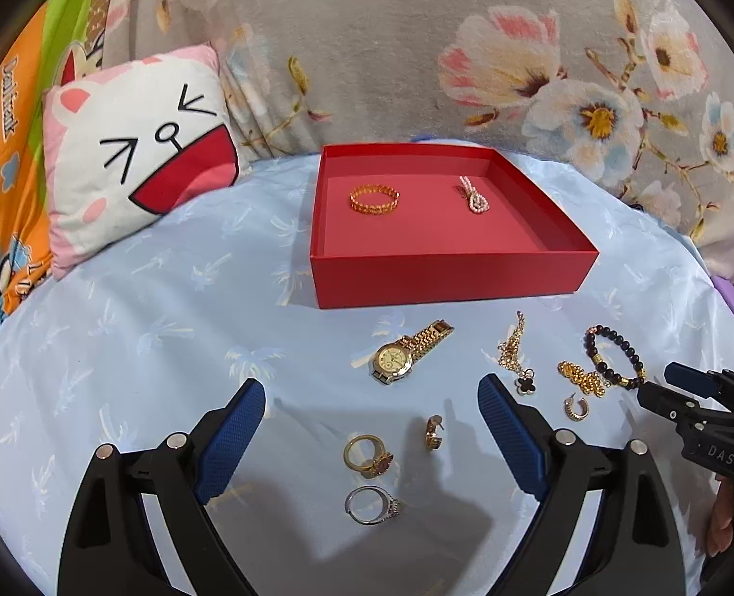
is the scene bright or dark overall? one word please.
bright
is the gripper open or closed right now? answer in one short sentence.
the gripper is open.
Are the camera and the red tray near (444, 277) more than 0.4m apart? True or false?
false
how far away is the gold watch near (407, 351) from the camera in this shot
Answer in meters. Tell me briefly.
It's 0.171m away.
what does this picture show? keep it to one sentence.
a gripper reaches over a light blue sheet with a watch, rings, chains and other jewelry spread out in front of a red box, with a smiling face cushion and floral fabric behind.
